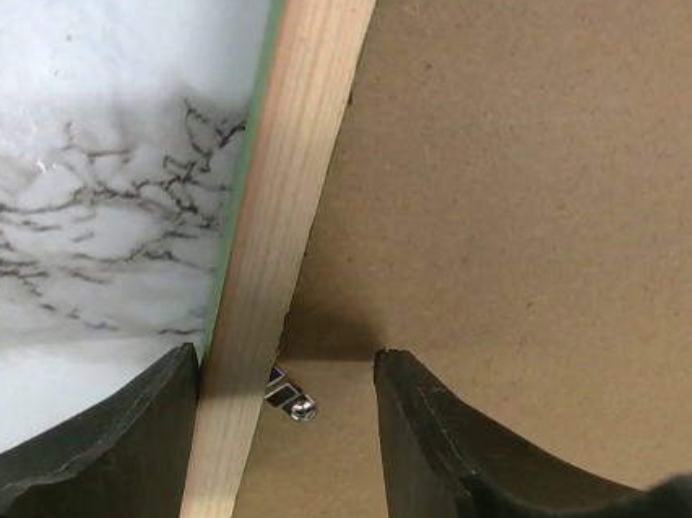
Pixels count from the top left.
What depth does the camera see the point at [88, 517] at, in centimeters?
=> 7.2 cm
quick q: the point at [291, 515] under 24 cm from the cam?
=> Yes
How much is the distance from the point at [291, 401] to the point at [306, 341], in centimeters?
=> 1.9 cm
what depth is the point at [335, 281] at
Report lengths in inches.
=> 5.9 in
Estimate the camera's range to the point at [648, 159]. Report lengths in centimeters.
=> 15.1 cm
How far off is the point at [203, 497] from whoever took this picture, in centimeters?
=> 16.0 cm
